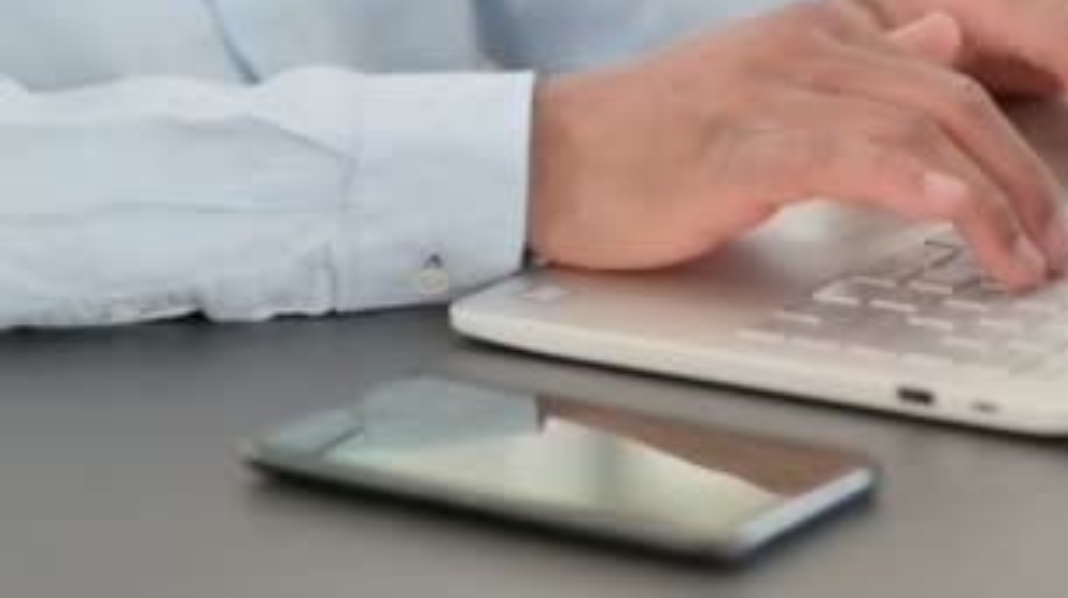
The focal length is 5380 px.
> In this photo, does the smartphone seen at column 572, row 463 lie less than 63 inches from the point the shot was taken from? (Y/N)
Y
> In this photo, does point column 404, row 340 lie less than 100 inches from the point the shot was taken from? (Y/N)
Y
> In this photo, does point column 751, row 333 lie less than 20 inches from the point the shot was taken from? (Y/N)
N
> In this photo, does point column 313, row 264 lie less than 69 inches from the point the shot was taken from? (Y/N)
Y
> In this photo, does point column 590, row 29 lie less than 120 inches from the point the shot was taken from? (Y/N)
Y
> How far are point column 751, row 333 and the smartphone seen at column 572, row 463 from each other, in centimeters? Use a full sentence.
The direct distance between point column 751, row 333 and the smartphone seen at column 572, row 463 works out to 8.7 centimeters.
